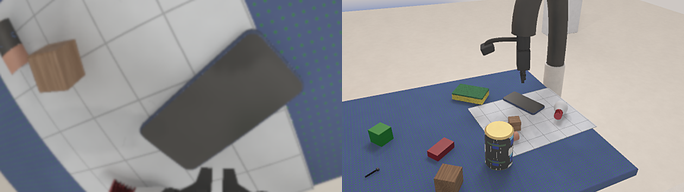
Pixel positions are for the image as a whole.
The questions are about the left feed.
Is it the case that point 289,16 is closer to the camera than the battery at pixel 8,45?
Yep.

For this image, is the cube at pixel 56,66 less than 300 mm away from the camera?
Yep.

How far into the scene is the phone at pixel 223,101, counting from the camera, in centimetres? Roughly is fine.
Around 21 cm.

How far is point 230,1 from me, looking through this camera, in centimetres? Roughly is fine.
About 18 cm.

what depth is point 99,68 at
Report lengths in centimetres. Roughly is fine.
Close to 23 cm.

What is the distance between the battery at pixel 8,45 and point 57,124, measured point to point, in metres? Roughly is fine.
About 0.10 m apart.

